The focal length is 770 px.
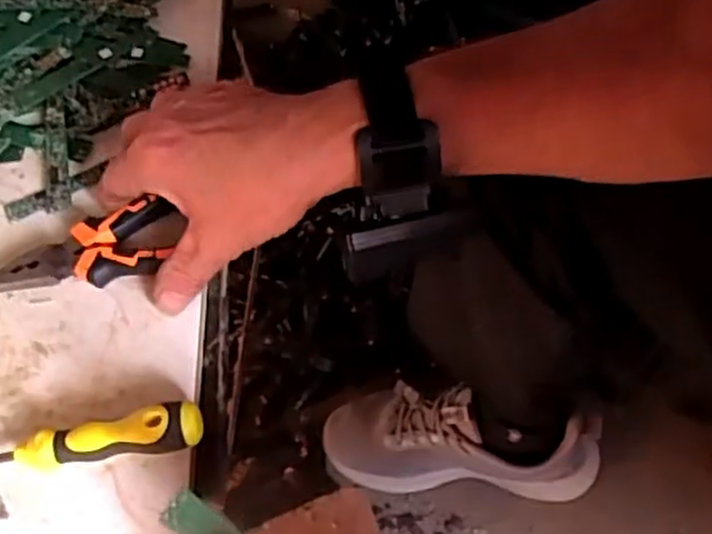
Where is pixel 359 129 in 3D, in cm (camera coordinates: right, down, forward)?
(0.1, -5.9, 32.6)

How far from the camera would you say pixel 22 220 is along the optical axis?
0.432m

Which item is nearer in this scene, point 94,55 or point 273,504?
point 94,55

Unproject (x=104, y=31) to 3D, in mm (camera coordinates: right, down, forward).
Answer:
(-161, -151, 488)

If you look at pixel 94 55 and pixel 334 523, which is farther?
pixel 334 523

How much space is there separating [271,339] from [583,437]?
351mm

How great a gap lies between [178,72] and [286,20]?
0.648 metres

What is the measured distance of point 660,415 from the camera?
2.450ft

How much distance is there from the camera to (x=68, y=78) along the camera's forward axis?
466mm

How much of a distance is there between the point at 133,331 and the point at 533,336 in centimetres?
25.7

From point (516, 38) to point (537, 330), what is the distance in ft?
0.699

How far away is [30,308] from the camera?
40.5cm

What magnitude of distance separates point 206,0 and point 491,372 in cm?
33.9

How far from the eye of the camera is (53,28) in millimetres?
480

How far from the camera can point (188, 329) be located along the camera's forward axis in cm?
38.7

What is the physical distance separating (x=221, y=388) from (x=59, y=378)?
80mm

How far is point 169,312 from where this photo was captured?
1.279 feet

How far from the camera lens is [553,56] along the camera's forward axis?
0.330 metres

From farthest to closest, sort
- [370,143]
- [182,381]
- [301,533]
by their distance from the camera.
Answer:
[301,533] > [182,381] > [370,143]

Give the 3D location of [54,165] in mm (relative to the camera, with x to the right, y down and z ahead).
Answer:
(-174, -59, 440)

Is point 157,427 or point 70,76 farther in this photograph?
point 70,76

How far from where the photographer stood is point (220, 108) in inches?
14.09

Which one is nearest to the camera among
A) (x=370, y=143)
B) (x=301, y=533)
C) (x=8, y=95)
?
(x=370, y=143)
